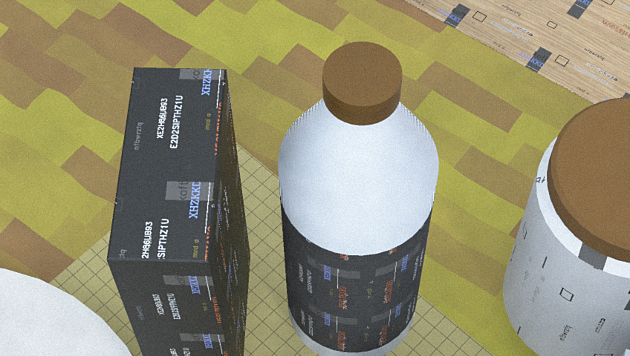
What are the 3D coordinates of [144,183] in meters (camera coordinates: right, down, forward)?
(-0.066, 0.002, 0.438)

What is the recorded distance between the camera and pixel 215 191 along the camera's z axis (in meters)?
0.437

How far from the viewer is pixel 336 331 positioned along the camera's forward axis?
0.550m

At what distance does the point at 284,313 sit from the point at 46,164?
6.61 inches

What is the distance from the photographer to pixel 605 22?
1.812 meters

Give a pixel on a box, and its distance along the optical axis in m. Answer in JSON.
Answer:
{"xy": [181, 216], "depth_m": 0.430}

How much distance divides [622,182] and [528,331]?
0.397 ft

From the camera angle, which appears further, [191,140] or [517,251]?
[517,251]

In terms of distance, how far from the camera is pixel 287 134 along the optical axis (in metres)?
0.478

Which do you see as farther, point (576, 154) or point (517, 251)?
point (517, 251)

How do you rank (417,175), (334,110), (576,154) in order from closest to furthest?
(334,110)
(417,175)
(576,154)

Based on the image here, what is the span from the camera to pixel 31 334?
582mm

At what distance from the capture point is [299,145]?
45.8 cm

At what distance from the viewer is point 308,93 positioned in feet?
2.208

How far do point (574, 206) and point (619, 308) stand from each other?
0.062 m

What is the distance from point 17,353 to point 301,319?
14.9cm

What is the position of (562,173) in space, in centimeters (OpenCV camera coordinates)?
(10.7, -0.2, 48.4)

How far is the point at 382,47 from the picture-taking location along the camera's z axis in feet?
1.402
